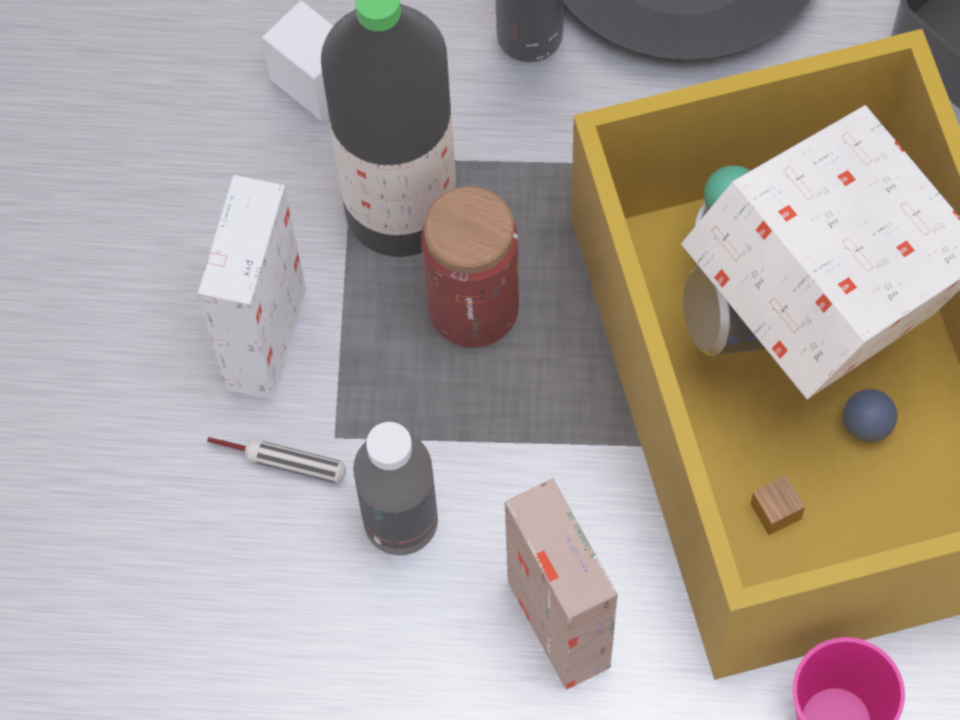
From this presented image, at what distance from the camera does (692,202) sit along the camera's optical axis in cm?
196.2

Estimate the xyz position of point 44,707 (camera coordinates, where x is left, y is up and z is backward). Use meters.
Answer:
(0.312, -0.249, -1.823)

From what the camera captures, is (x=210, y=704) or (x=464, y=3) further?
(x=464, y=3)

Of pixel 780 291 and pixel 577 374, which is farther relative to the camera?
pixel 577 374

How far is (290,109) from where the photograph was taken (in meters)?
2.004

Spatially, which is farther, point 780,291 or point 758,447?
point 758,447

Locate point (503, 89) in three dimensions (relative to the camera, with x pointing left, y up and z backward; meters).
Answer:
(-0.019, 0.214, -2.007)

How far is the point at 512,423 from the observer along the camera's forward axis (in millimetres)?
1898

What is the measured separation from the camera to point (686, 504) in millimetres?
1738

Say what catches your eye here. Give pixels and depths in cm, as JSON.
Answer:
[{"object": "screwdriver", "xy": [289, 459], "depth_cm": 187.4}]

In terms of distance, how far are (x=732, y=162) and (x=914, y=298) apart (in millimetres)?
268

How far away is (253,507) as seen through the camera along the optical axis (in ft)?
6.159

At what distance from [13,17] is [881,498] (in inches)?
31.04

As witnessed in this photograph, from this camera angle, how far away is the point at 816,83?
1.832 m

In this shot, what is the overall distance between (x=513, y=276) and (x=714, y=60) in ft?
0.962

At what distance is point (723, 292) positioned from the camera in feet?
5.699

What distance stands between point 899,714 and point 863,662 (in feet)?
0.179

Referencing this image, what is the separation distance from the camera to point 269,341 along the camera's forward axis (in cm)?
184.0
